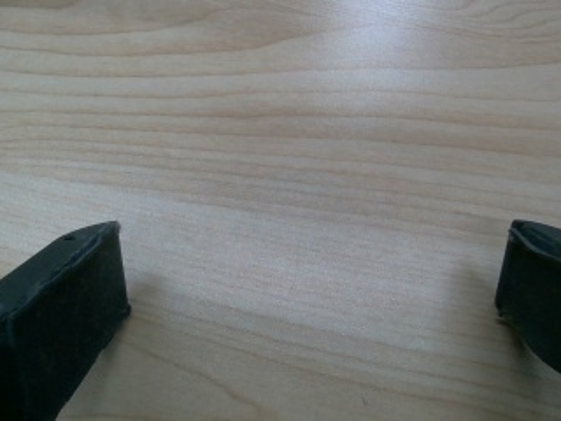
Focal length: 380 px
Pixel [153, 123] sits 121 mm from the camera.
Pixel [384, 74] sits 128 mm from the camera.
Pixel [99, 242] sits 73 mm from the camera.
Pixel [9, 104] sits 125 mm from the camera.
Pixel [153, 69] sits 131 mm from the camera.
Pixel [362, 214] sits 106 mm from the camera.
